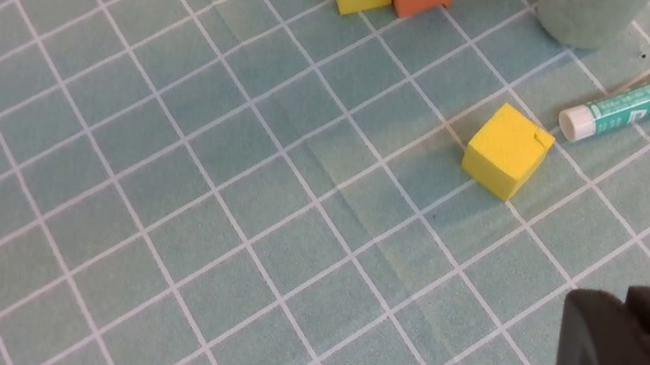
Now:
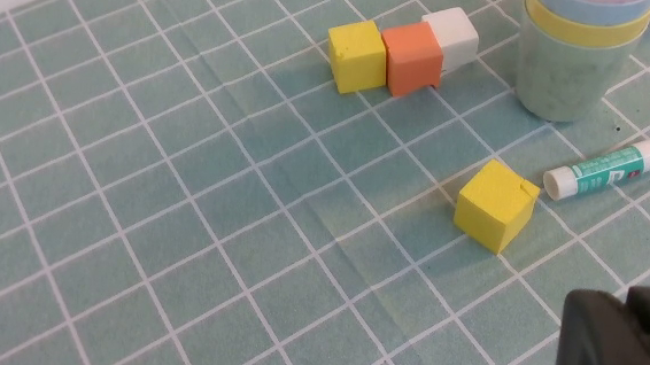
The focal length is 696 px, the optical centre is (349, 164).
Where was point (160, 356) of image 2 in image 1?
[162, 311]
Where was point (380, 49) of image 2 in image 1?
out of view
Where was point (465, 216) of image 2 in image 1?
[474, 165]
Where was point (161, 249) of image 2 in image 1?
[156, 197]
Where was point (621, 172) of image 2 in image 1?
[643, 111]
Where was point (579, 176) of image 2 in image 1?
[597, 116]
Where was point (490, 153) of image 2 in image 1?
[504, 85]
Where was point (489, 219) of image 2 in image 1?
[499, 172]
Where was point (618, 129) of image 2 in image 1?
[643, 56]
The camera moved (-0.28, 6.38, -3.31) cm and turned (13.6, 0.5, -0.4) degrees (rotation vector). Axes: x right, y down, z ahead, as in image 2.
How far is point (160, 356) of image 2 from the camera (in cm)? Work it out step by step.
Match in image 1: (162, 311)
Lens distortion: small
Without the rotation = (162, 311) rotated by (-13.6, -0.5, 0.4) degrees = (138, 495)
Parallax in y = 495 - 356 = 139 px
Pixels from centre = 495 - 164 = 331 px
Depth = (focal length * move down - pixels from centre * move ahead) / parallax = (696 * 6.38 - 331 * (-3.31)) / 139 = (4440.48 - (-1095.61)) / 139 = 5536.09 / 139 = 39.8 cm
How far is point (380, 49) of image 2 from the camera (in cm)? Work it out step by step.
Match in image 1: out of view, so can't triangulate
Depth ~ 48.6 cm
